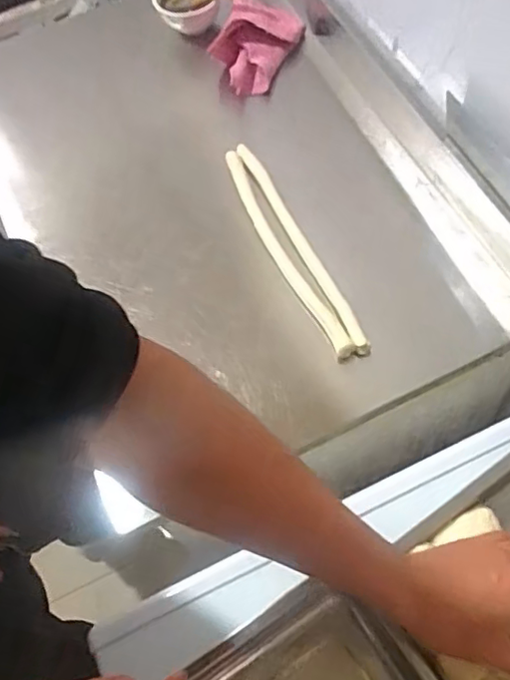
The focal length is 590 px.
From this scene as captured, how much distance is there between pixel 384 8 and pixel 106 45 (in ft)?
3.353

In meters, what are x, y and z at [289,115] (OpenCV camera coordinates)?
(0.063, -0.353, 0.998)

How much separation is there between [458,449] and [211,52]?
80.2 cm

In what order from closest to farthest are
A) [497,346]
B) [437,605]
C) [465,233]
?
[437,605]
[497,346]
[465,233]

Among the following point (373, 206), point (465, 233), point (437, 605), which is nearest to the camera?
point (437, 605)

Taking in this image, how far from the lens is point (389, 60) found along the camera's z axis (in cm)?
90.1

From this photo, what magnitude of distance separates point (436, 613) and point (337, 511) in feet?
0.337

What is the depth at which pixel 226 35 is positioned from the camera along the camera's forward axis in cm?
105.3

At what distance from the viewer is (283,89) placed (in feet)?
3.347

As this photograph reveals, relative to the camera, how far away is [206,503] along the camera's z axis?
0.405m

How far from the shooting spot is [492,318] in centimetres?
79.1

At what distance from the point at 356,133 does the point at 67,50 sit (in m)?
1.288

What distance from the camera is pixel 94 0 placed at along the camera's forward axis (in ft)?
6.217

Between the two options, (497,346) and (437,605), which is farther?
(497,346)

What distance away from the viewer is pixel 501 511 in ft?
1.808

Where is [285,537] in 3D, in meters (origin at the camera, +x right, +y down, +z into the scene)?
(0.023, 0.143, 0.410)

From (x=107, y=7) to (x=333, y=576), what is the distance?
1920 mm

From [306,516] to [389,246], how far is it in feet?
1.942

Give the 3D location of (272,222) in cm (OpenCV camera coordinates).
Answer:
(3.1, -16.1, 87.0)

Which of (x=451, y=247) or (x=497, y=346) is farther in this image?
(x=451, y=247)

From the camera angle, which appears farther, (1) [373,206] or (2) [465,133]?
(1) [373,206]

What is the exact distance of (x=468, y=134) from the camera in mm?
772

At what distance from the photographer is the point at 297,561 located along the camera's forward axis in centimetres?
41.9
